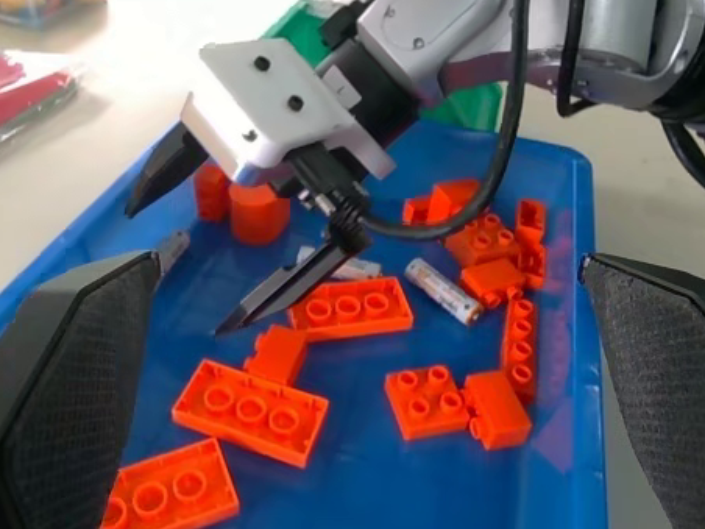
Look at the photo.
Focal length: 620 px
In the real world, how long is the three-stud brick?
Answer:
Around 5.7 centimeters, longest side.
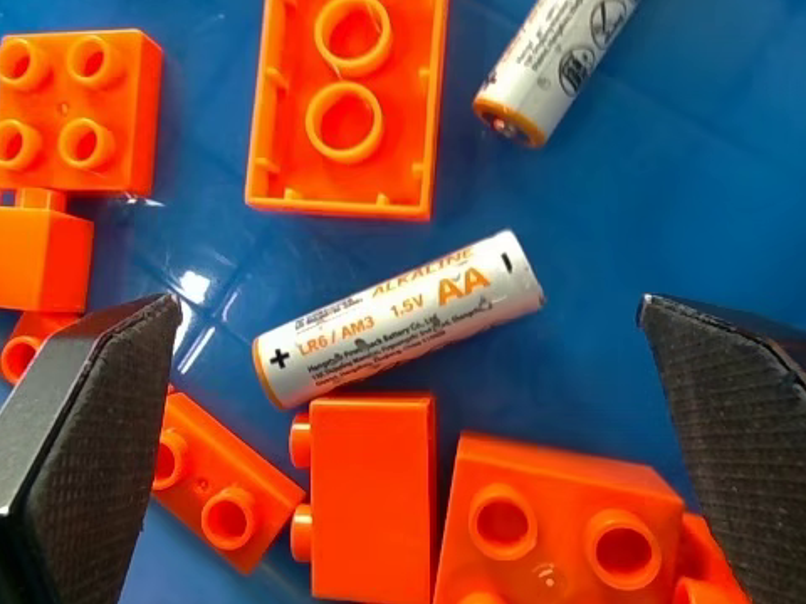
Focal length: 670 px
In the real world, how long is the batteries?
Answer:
Around 5.1 centimeters, longest side.
